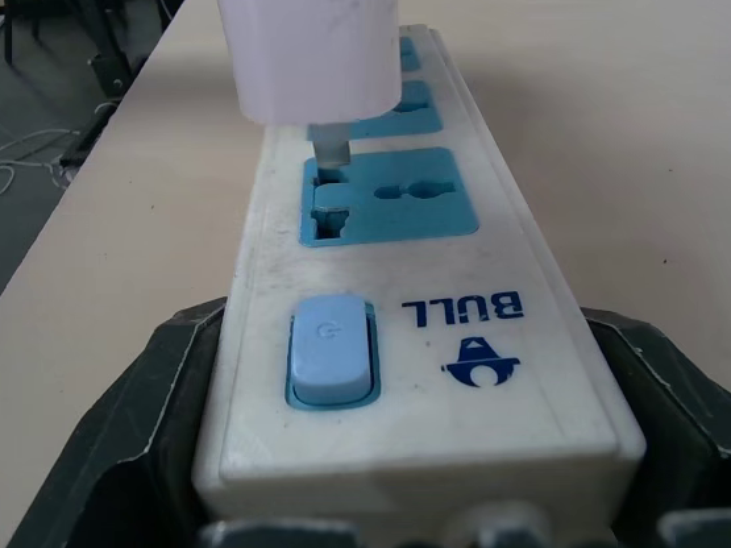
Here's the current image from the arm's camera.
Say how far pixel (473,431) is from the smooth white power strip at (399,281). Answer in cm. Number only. 2.7
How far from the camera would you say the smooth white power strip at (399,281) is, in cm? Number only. 8.1
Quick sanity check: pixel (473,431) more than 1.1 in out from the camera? Yes
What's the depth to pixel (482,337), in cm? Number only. 7.2
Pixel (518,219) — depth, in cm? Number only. 9.2
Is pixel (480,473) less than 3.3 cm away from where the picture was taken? No
